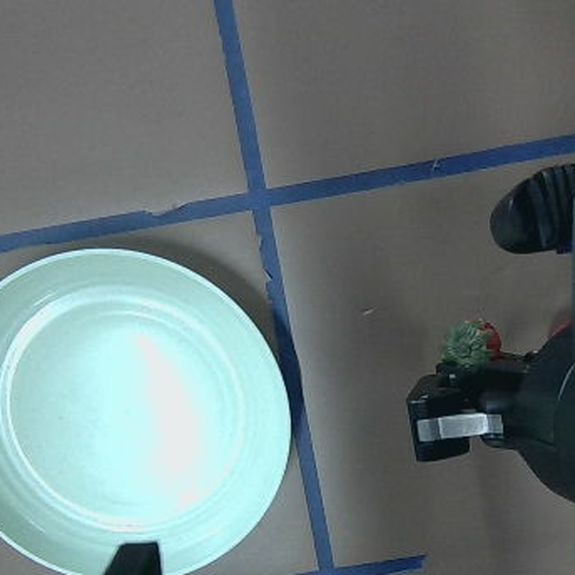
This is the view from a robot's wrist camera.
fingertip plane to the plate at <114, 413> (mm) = 293
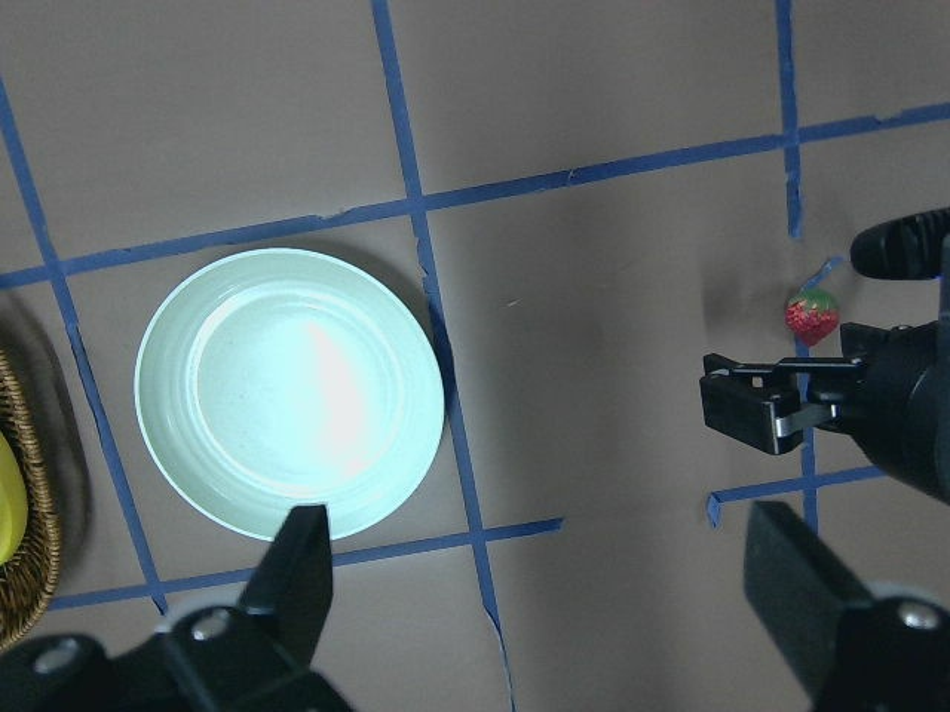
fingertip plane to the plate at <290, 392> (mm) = 297
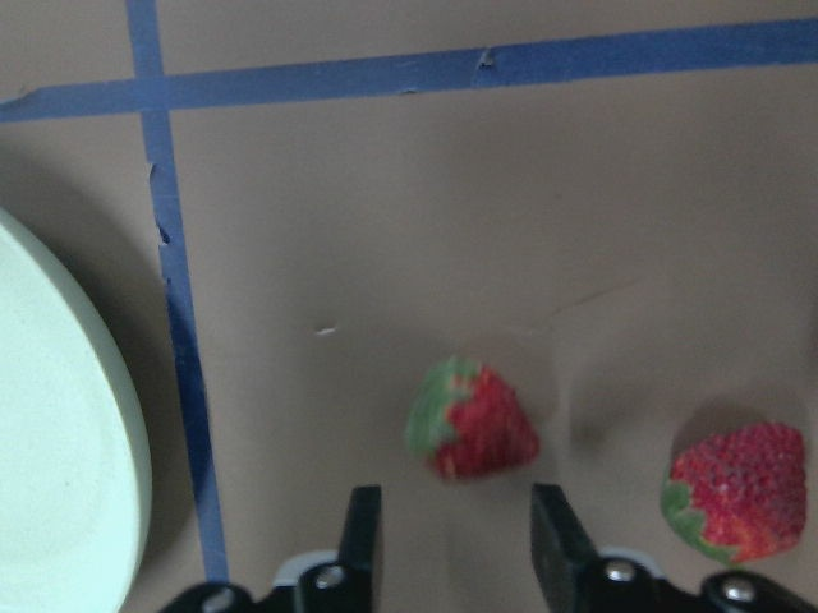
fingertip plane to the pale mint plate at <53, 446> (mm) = 47
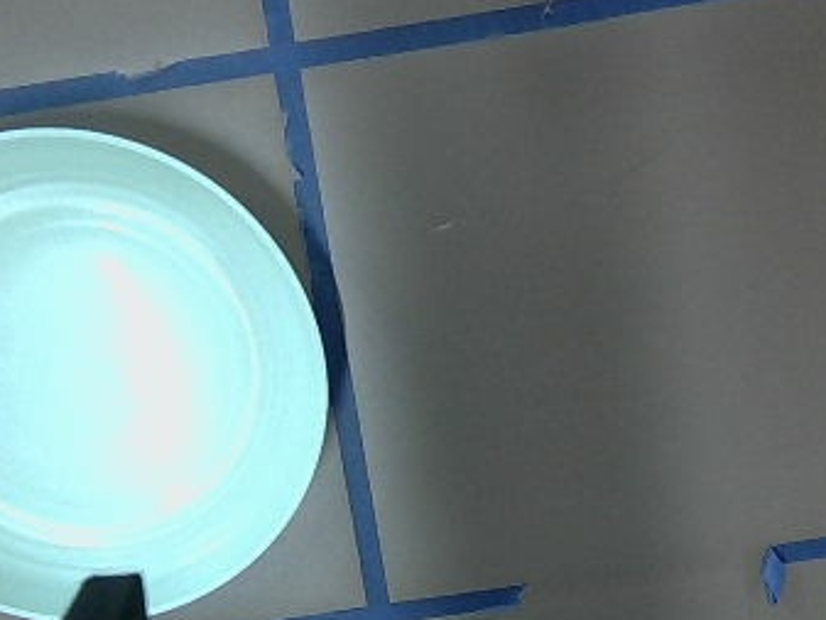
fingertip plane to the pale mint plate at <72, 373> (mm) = 291
